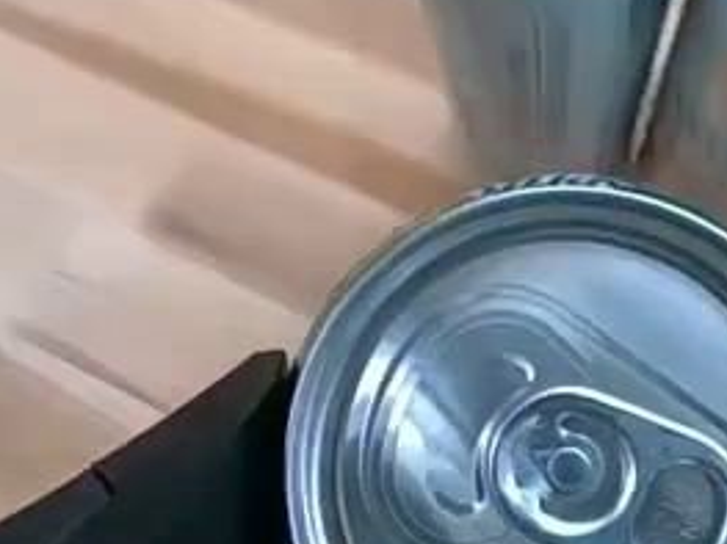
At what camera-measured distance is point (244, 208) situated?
0.304 metres

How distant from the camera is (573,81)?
0.578 feet

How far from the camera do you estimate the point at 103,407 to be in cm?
29.9

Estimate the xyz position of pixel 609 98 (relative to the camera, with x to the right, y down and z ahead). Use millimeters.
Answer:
(54, -38, 189)

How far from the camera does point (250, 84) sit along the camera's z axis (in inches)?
12.30

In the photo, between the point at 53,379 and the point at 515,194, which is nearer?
the point at 515,194

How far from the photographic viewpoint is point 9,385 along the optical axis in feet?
1.007

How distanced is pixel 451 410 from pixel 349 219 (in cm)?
20.9

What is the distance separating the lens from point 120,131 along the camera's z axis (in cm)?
31.8

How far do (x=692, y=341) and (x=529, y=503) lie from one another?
23 mm

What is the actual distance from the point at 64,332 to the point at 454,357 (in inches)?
9.48

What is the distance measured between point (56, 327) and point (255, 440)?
236 mm

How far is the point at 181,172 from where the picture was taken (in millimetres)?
311

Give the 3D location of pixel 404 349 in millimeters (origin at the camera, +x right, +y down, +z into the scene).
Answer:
(5, 8, 90)

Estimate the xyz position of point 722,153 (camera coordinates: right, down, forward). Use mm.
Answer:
(73, -24, 173)

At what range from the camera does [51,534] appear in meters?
0.067

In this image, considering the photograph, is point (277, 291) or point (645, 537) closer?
point (645, 537)

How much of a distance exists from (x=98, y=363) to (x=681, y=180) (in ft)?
0.636

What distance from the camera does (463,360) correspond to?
90 mm

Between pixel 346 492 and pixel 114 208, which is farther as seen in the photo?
pixel 114 208
